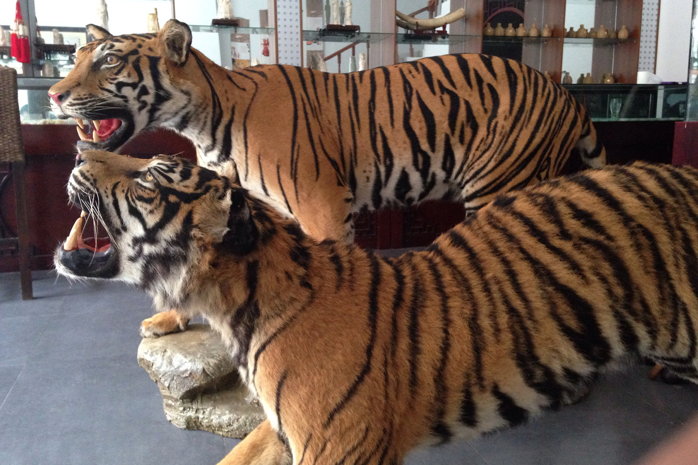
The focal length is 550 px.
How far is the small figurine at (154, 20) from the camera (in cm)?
491.8
